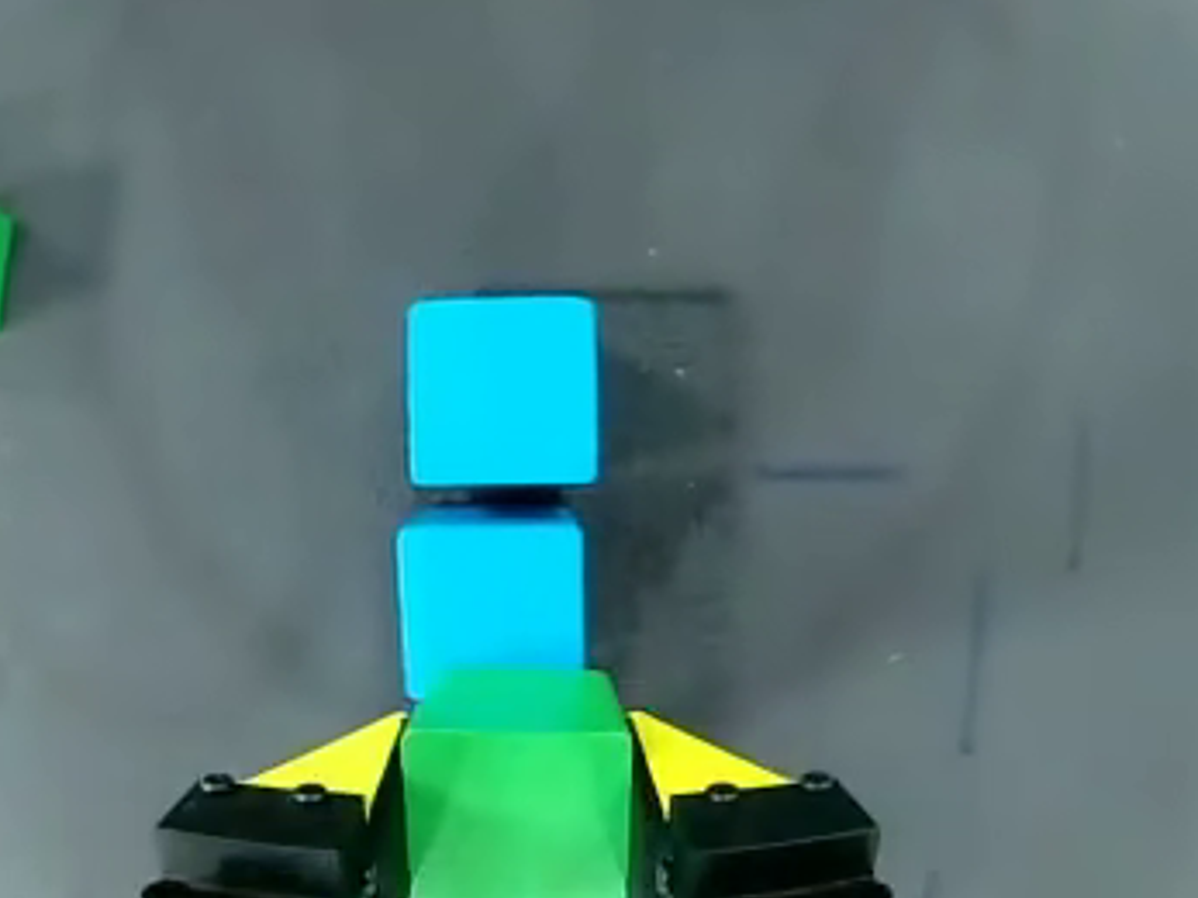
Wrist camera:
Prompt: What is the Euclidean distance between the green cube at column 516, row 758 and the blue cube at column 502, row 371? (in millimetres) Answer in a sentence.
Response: The real-world distance between the green cube at column 516, row 758 and the blue cube at column 502, row 371 is approximately 58 mm.

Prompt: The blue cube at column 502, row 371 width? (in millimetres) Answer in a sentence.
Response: To grasp the blue cube at column 502, row 371, the gripper must open about 29 mm.

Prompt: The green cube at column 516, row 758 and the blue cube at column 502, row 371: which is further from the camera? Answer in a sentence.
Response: Comparing the green cube at column 516, row 758 with the blue cube at column 502, row 371, the object at greater depth is the blue cube.

